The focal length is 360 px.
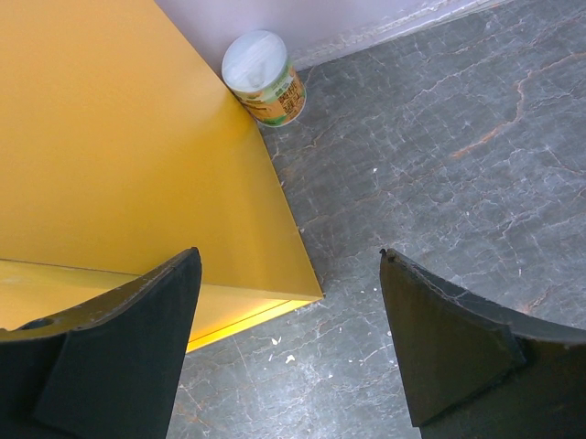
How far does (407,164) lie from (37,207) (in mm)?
358

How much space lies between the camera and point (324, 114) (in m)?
0.440

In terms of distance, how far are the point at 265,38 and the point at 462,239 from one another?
295mm

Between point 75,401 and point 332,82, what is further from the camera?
point 332,82

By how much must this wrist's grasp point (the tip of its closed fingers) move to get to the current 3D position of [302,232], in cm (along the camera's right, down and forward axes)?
(1.3, -0.3, 26.4)

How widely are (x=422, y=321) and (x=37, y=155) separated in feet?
0.426

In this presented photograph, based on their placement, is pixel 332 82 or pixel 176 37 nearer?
pixel 176 37

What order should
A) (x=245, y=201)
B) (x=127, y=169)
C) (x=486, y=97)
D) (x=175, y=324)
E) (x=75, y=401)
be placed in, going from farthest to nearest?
(x=486, y=97), (x=245, y=201), (x=127, y=169), (x=175, y=324), (x=75, y=401)

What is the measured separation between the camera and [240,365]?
1.315 ft

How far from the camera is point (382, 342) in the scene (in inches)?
14.22

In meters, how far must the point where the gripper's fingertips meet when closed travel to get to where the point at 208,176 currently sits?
0.109

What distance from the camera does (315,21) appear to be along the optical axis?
412 millimetres

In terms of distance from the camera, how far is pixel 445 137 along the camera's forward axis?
388 millimetres

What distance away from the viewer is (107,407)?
0.076 meters

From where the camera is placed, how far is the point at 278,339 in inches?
15.53

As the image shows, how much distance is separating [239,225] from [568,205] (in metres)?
0.313

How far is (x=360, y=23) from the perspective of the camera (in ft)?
1.397

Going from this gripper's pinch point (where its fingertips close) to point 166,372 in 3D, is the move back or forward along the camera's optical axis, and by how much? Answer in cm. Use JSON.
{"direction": "back", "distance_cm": 3.9}

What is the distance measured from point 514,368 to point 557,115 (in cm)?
39.9

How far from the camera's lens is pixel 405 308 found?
0.117m

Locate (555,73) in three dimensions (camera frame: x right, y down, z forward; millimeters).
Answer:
(273, -153, 368)

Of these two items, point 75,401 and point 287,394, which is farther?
point 287,394

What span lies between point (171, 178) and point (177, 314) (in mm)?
89

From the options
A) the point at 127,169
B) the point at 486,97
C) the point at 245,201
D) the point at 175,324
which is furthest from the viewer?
the point at 486,97

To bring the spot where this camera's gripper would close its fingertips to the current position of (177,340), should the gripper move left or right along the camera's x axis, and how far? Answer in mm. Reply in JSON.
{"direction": "left", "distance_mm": 37}

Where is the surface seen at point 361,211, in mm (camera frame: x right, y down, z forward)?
(76, -10, 399)

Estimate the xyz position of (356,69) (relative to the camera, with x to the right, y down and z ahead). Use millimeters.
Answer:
(79, -188, 441)
